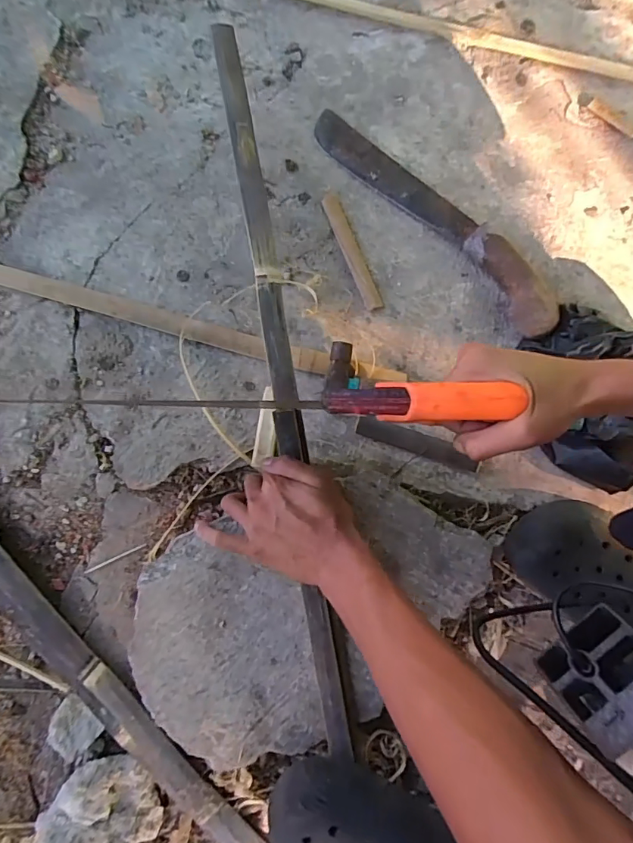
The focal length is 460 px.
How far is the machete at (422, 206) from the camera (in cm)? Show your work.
Opposite edges: (323, 110), (555, 327)
Physical size ~ 39.0 cm
Size in the image = sqrt((555 - 323)**2 + (327 - 110)**2) = 318 px
Depth = focal length * physical size / size in the image = 460 * 39.0 / 318 = 56.4 cm
